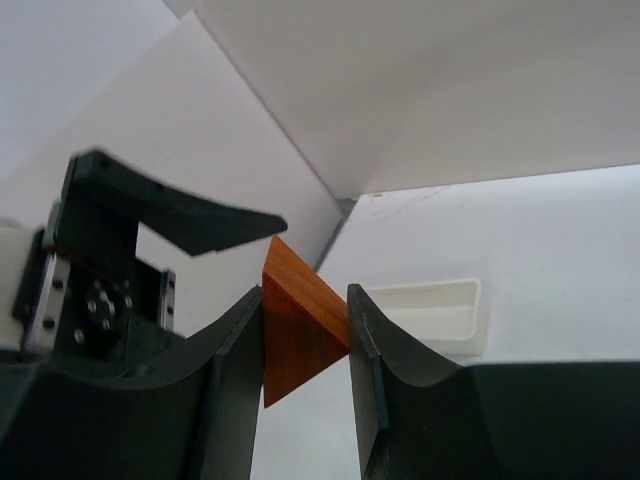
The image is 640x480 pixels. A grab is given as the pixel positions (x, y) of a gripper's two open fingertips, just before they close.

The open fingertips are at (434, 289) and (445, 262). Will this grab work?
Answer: No

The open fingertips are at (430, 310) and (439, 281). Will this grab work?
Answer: Yes

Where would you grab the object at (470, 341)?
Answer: [[466, 314], [502, 312]]

